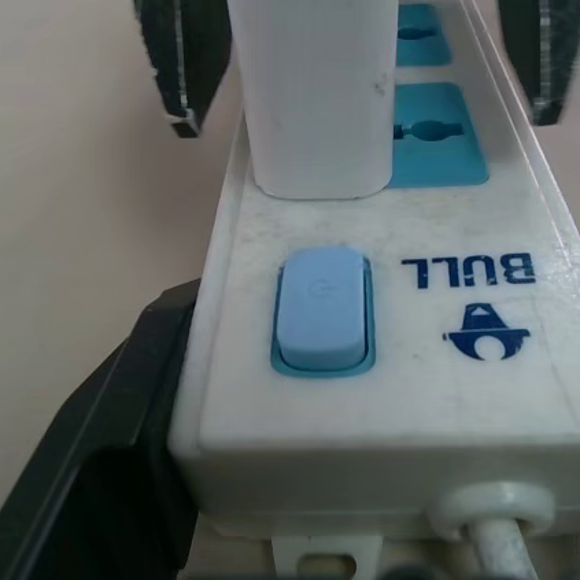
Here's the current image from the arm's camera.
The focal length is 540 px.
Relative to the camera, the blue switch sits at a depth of 6.9 cm.
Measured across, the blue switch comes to 1.3 cm.
